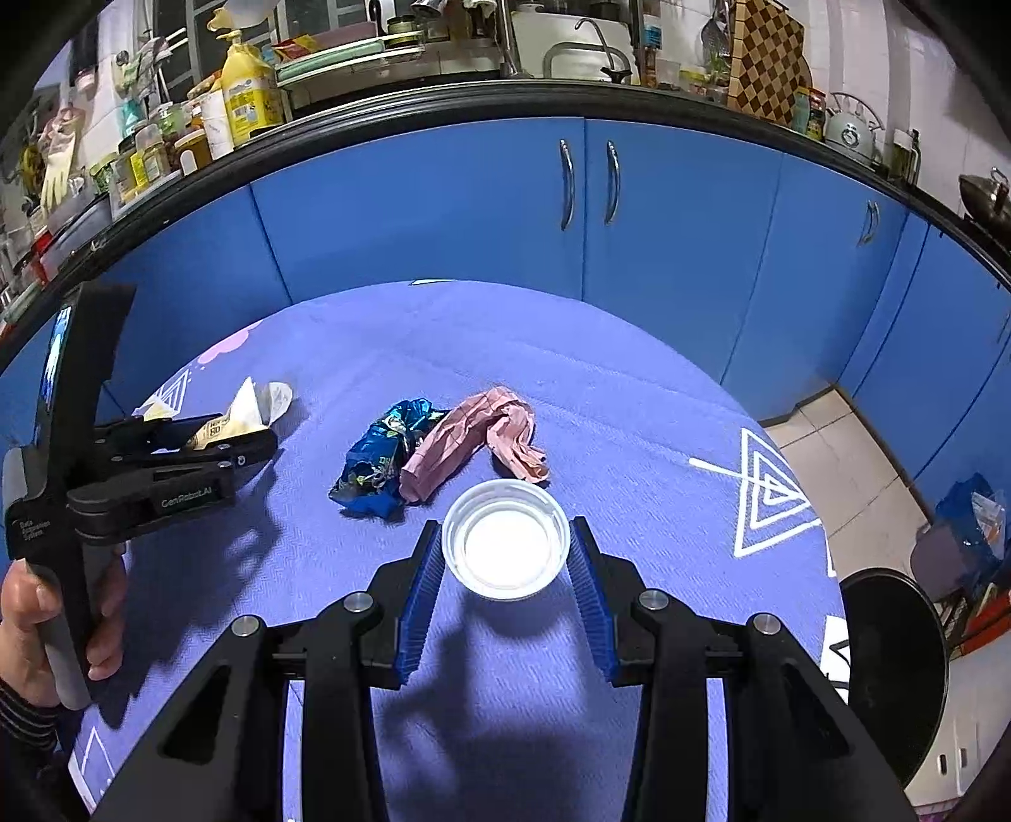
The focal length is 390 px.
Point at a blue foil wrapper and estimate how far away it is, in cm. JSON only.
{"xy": [366, 486], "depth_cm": 17.3}
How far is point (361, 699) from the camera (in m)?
0.050
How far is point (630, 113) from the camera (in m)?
0.326
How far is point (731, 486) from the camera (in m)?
0.182
